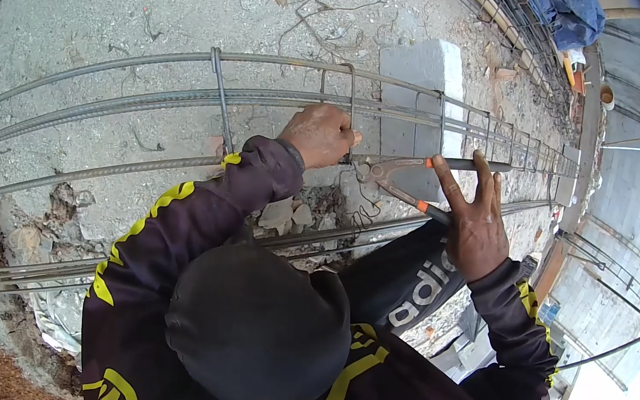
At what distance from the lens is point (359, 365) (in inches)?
8.45

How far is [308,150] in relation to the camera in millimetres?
272

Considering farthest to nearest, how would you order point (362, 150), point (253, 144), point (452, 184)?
point (362, 150) > point (452, 184) > point (253, 144)

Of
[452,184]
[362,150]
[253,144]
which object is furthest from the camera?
[362,150]

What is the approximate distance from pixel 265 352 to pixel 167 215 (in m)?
0.180

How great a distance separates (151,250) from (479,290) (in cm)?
36.5

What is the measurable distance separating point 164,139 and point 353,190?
1.492ft

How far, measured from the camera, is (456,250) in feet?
0.960

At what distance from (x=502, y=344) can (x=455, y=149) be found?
15.35 inches

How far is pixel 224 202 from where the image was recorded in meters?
0.246

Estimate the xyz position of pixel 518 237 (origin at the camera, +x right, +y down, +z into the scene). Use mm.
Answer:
(1513, 245, 1576)

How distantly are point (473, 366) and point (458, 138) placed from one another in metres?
1.834

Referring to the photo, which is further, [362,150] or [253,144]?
[362,150]

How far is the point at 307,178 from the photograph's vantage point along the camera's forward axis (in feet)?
1.991

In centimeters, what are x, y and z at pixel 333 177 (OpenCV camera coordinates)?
(3.3, -5.4, 63.3)

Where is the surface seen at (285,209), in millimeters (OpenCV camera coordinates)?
(-86, 24, 661)

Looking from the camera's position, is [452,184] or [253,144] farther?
[452,184]

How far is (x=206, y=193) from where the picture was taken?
0.243 m

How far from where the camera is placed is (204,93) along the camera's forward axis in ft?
0.830

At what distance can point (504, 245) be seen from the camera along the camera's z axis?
0.272 m

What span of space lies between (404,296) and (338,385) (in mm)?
258

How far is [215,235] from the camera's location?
24.5cm
